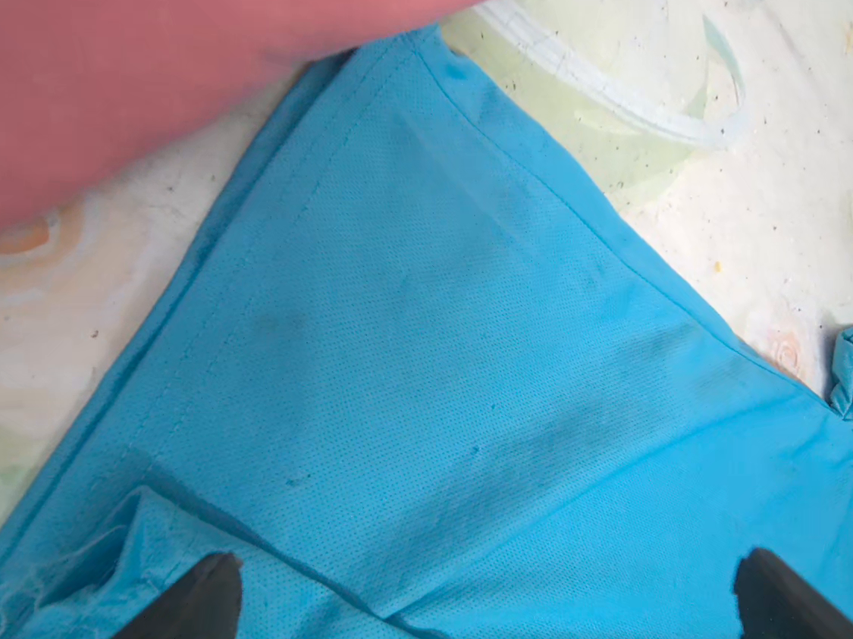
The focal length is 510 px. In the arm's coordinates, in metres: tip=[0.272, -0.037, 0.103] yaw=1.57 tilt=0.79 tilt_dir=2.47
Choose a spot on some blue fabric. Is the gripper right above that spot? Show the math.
Blue fabric: pixel (425, 396)
Spot straight below the gripper: (339, 487)
Gap right in the picture ≈ 0.031 m
Gap up in the picture ≈ 0.027 m
Picture right, in the arm's axes = (cos(yaw), sin(yaw)) = (cos(1.57), sin(1.57)) = (0.001, 1.000)
Picture up, in the arm's axes = (-sin(yaw), cos(yaw)) = (-1.000, 0.001)
Move = gap right × picture right + gap up × picture up = 0.031 × (0.001, 1.000) + 0.027 × (-1.000, 0.001) = (-0.027, 0.031) m
Target = tip + move = (0.272, -0.037) + (-0.027, 0.031) = (0.245, -0.006) m
Length of the move = √((-0.027)² + 0.031²) = 0.041 m
Lined up (within 0.02 m)? 0.041 ≥ 0.02, so no
